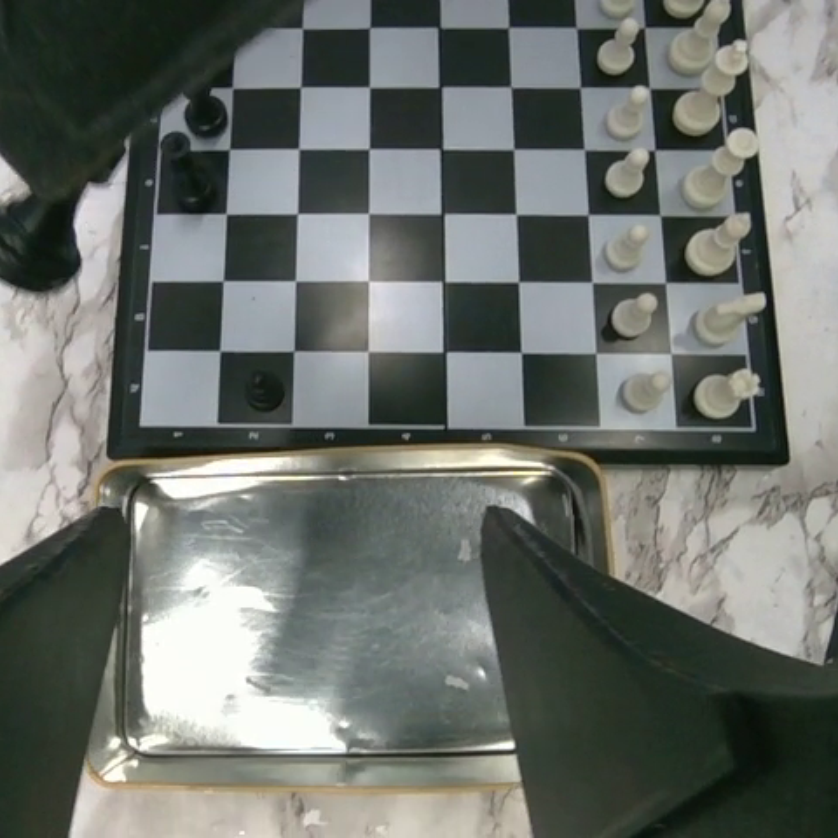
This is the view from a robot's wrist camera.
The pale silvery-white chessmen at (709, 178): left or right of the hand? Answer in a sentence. For alignment with the pale silvery-white chessmen at (709, 178), the direction of travel is right.
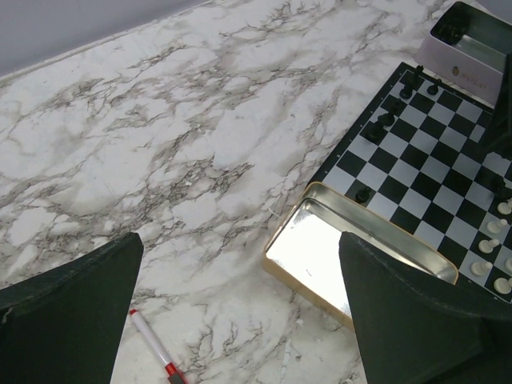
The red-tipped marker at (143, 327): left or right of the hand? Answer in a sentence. For alignment with the red-tipped marker at (143, 327), the direction of travel is left.
